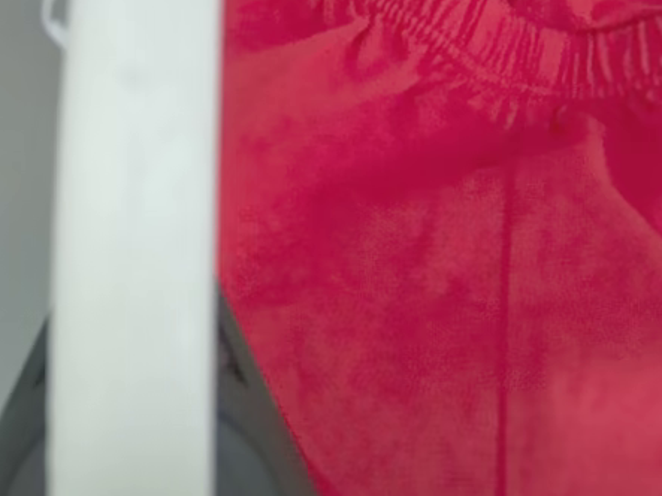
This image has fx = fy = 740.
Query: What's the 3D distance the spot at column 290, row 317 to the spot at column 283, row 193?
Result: 2.7 cm
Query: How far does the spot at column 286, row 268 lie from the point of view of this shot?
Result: 16.2 cm
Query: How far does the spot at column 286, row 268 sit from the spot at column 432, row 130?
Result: 4.4 cm
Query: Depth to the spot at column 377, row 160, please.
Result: 16.8 cm
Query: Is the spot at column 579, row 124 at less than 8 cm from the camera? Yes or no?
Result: no
